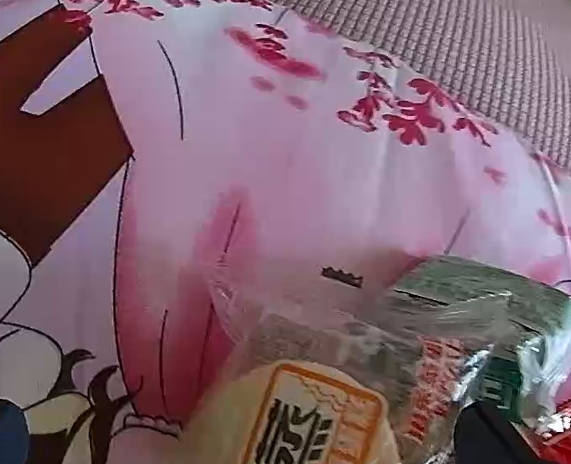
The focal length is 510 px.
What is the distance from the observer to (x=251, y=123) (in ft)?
0.640

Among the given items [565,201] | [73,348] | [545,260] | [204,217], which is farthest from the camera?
[565,201]

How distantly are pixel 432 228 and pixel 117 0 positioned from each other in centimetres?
17.5

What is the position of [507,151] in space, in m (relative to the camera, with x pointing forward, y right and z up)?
(0.252, 0.120, 0.044)

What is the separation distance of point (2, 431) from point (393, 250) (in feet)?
0.476

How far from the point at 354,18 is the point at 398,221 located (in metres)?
0.168

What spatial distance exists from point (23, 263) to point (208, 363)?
0.061 m

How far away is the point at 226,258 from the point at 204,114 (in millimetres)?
62

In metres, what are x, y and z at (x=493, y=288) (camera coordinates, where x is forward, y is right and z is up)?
(0.153, 0.068, -0.017)

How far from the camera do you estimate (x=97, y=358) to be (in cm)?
12.8

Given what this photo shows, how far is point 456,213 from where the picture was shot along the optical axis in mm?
210

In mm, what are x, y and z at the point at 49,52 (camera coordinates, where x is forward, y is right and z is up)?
(177, -92, 73)

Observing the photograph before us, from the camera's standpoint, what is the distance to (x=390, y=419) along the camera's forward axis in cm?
9.9

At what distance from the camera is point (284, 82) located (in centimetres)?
21.9

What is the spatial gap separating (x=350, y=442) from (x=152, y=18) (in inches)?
7.74

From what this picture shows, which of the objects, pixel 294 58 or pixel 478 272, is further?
pixel 294 58

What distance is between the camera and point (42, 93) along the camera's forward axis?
0.539 ft

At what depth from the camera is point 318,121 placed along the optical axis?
0.210 m

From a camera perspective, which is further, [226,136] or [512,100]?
[512,100]

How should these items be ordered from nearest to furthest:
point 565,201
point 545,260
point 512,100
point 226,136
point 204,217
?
point 204,217
point 226,136
point 545,260
point 565,201
point 512,100

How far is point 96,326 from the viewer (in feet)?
0.432

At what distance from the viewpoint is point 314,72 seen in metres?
0.232

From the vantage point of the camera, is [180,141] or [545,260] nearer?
[180,141]
